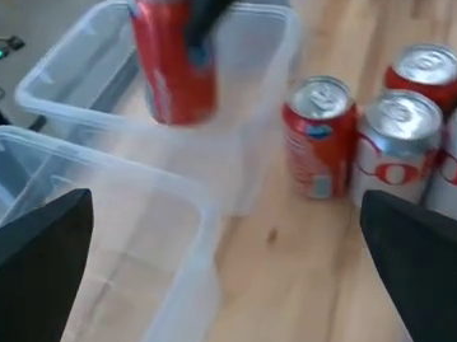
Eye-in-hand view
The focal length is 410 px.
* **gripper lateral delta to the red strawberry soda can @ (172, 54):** Left by 25 millimetres
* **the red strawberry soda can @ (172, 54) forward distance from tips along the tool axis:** 206 millimetres
